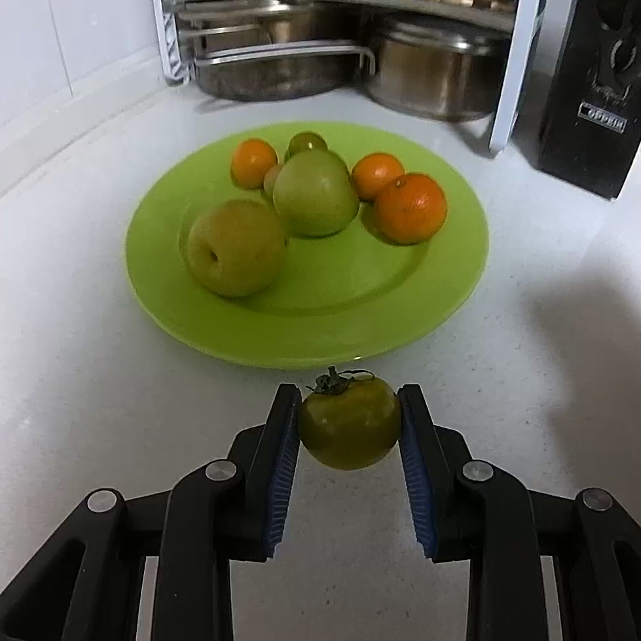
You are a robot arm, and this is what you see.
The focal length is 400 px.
Question: I'd like to know the width of the green tomato @ 351,417. I need it in cm. Digits only.
Answer: 2.7

Question: Which of the two, the green plate @ 347,296 or the green tomato @ 351,417, is further from the camera?
Answer: green plate

Question: Measure how far the green plate @ 347,296 and the green tomato @ 351,417 are from each other. I need it in cm. Digits only.
Answer: 11.0

